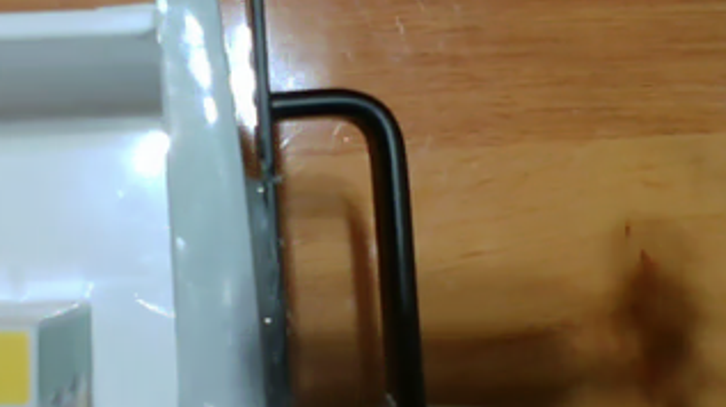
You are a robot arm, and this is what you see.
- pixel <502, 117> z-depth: 0.376 m
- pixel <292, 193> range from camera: 0.368 m
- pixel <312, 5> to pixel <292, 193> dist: 0.067 m
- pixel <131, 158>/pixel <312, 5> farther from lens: pixel <312, 5>
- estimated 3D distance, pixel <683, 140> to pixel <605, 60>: 0.039 m
